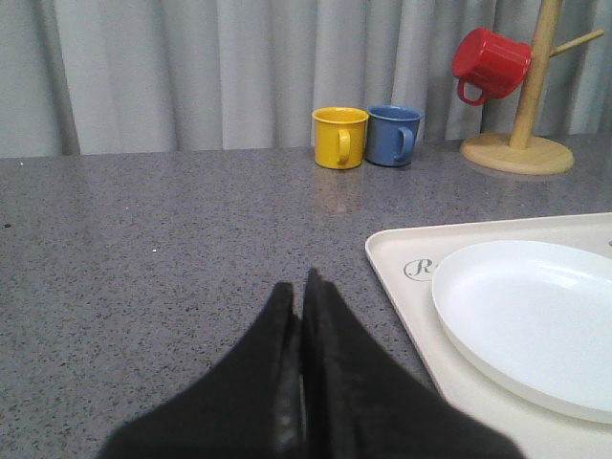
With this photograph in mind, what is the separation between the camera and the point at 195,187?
1.879ft

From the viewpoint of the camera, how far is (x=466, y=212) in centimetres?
52.0

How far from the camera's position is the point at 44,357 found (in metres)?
0.316

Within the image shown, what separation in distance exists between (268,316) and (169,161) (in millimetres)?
593

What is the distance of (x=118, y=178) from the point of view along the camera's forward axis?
1.958 ft

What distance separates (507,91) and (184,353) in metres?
0.513

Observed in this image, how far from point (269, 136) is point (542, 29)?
0.391 m

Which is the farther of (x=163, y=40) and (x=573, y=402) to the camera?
(x=163, y=40)

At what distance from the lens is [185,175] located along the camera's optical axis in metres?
0.610

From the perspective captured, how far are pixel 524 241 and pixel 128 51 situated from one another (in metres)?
0.529

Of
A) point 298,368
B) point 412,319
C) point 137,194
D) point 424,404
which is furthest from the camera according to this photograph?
point 137,194

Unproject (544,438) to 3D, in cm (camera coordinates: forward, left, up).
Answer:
(26.3, -13.2, -12.8)

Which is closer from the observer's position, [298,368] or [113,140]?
[298,368]

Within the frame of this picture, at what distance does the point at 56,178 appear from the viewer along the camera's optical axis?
0.594 m

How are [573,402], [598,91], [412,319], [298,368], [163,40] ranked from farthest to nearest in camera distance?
[598,91]
[163,40]
[412,319]
[573,402]
[298,368]

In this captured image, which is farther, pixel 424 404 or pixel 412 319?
pixel 412 319

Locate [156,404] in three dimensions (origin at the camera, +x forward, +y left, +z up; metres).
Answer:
(0.282, 0.090, -0.117)

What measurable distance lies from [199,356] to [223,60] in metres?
0.450

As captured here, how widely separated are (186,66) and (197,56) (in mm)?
20

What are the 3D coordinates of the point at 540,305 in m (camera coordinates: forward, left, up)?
(0.368, -0.182, -0.076)

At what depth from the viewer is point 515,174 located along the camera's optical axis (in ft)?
2.044

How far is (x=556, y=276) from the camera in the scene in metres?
0.400

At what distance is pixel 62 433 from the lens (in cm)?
26.4
